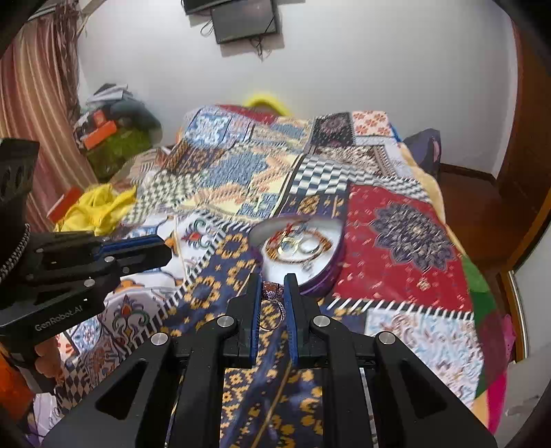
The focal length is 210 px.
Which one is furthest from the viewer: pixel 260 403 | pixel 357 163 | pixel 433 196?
pixel 357 163

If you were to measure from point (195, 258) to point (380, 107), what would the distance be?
1.432m

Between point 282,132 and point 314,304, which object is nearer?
point 314,304

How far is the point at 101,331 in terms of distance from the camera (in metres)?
0.156

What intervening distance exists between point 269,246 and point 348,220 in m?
0.107

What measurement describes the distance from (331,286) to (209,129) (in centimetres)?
60.3

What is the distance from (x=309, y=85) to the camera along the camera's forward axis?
1110 mm

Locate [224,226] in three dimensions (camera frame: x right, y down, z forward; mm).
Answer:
(-61, -2, 290)

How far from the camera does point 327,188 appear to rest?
0.987 ft

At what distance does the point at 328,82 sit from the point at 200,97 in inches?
34.96

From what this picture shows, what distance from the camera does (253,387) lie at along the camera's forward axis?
130 millimetres

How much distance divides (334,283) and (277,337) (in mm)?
73

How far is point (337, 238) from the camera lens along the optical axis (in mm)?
194

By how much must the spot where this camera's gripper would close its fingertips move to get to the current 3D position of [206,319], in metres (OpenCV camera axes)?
(-0.062, 0.053, 0.058)

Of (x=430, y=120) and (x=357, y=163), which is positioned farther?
(x=430, y=120)

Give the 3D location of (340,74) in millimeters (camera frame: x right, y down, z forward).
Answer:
(444, -943, 1005)

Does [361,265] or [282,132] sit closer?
[361,265]

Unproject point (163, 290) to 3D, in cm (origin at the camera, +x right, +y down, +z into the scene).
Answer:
(-11.6, 6.9, 20.8)

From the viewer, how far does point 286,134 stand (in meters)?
0.622

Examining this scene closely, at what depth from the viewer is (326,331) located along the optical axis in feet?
0.239

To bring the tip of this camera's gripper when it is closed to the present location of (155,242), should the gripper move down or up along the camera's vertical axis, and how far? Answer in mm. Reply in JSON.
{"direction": "up", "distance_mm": 26}

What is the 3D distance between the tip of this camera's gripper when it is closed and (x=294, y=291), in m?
0.032

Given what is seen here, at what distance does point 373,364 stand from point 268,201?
0.881 feet

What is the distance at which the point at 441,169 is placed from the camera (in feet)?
4.097

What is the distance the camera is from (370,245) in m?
0.211

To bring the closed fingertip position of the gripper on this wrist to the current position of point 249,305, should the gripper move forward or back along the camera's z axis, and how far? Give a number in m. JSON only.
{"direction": "back", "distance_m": 0.040}

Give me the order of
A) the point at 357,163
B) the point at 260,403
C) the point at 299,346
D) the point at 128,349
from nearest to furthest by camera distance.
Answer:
the point at 299,346, the point at 260,403, the point at 128,349, the point at 357,163
